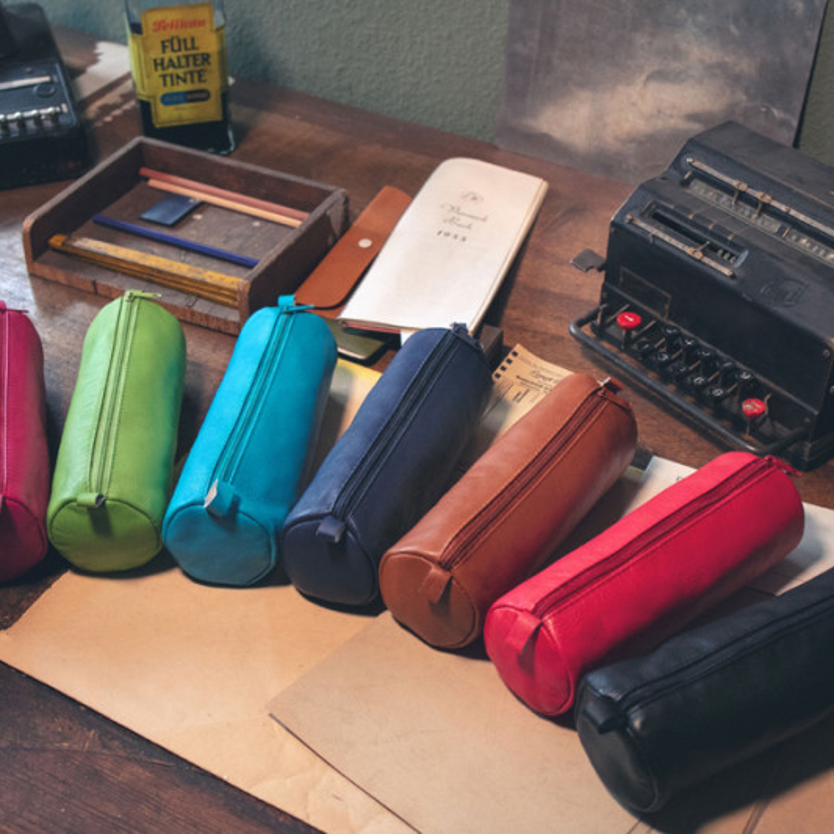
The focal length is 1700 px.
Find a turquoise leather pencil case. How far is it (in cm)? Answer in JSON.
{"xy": [251, 449], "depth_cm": 104.8}
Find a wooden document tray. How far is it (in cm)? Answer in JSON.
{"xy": [204, 227], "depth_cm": 136.2}
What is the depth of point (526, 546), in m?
1.008
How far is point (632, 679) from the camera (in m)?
0.920
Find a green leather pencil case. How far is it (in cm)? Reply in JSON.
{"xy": [118, 438], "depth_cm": 105.5}
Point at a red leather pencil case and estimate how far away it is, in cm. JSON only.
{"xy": [643, 578], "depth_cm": 97.1}
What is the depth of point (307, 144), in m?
1.497
